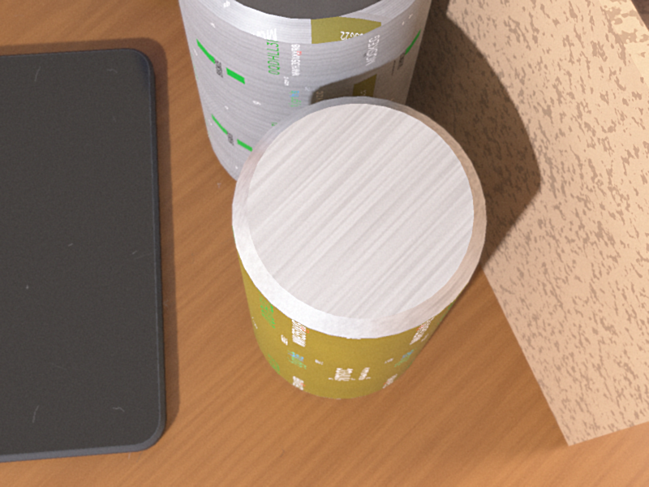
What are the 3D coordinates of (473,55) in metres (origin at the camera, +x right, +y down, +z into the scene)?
(0.045, -0.057, 0.290)

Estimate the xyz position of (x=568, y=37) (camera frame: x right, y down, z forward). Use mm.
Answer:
(58, -49, 227)

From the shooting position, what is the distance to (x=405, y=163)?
246mm

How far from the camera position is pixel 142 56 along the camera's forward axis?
0.379 meters

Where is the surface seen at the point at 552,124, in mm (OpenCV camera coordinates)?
(61, -32, 254)

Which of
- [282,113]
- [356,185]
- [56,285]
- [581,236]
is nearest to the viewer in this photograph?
[356,185]

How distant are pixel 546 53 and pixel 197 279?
171 millimetres

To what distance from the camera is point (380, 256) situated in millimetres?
239

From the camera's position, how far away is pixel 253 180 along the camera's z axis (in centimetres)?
24.4

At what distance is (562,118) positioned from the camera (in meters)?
0.247

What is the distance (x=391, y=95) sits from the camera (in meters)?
0.300

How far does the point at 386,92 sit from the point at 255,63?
0.051m

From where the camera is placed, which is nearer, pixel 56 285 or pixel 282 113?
pixel 282 113

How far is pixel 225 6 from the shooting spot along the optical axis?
243 mm

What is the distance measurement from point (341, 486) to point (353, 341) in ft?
0.388

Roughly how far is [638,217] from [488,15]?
76 millimetres

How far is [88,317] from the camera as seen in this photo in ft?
1.140

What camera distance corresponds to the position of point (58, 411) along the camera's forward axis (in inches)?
13.28

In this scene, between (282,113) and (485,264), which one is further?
(485,264)

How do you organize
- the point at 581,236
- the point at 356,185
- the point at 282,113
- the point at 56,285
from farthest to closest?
the point at 56,285
the point at 282,113
the point at 581,236
the point at 356,185

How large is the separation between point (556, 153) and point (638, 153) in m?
0.044

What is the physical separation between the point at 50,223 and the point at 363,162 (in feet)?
0.523
